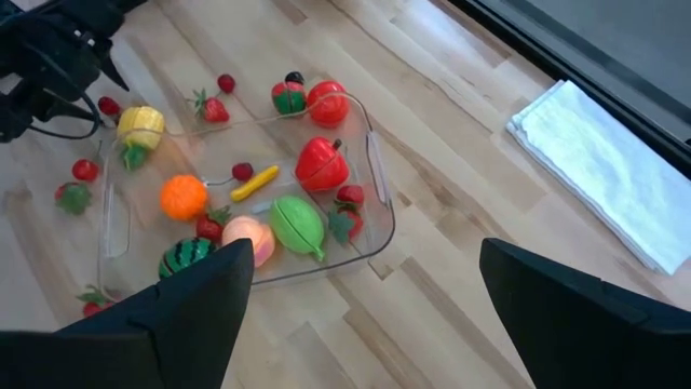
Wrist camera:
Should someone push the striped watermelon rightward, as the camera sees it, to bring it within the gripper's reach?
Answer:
yes
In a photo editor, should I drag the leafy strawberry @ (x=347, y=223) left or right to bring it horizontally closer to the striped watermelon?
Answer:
left
